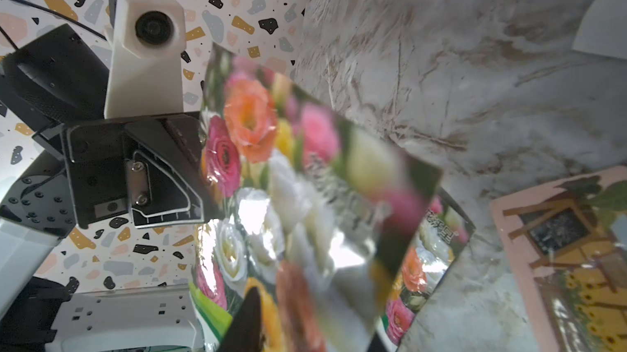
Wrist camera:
How far the fingers are from the flower seed packet at <600, 235> in m?
0.132
